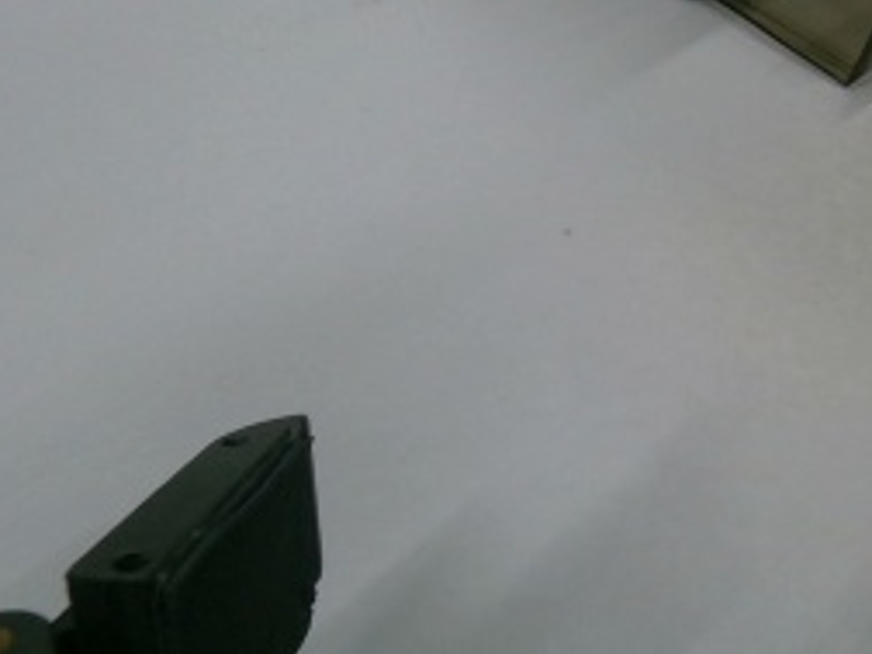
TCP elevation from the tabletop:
27 mm
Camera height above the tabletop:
125 mm
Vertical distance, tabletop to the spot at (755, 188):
0 mm
